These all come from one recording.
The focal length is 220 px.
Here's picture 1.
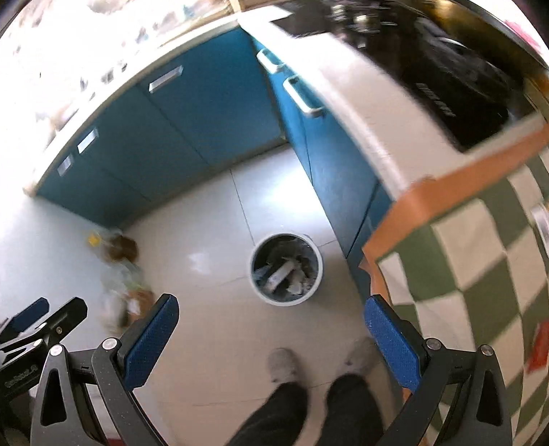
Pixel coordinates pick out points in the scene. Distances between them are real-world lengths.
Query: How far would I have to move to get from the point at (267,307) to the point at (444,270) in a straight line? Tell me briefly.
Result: Roughly 857 mm in a straight line.
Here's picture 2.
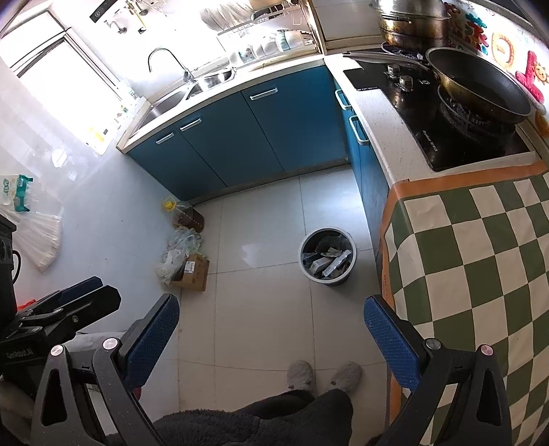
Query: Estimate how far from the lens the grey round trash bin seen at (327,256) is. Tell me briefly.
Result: I'd estimate 1016 mm.
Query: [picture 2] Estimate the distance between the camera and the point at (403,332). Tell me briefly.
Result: The depth is 75 mm.
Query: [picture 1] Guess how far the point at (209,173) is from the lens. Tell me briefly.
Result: Approximately 1166 mm.
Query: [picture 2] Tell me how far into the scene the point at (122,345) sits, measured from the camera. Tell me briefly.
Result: It's 64 mm away.
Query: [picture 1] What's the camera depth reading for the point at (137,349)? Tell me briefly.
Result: The depth is 61 mm.
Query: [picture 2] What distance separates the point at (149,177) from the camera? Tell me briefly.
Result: Looks like 1332 mm.
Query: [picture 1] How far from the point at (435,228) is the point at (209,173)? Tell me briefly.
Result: I'd say 1152 mm.
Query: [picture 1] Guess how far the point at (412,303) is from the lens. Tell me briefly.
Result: The depth is 228 mm.
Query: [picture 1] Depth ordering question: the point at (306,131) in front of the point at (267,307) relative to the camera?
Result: Yes.
